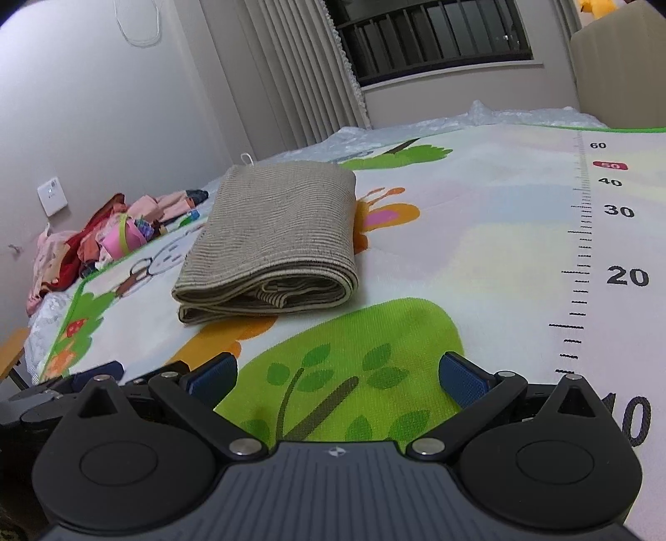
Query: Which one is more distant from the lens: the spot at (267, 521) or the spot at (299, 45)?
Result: The spot at (299, 45)
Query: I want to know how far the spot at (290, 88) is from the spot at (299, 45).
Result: 35.0 cm
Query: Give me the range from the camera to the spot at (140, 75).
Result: 122.0 cm
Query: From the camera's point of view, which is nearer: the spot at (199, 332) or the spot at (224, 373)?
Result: The spot at (224, 373)
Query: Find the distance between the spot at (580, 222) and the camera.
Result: 19.4 cm
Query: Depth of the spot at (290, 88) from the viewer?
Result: 198.1 cm
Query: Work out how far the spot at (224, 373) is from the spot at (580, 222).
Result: 27.3 cm
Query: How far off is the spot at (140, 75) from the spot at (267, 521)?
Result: 201.9 cm
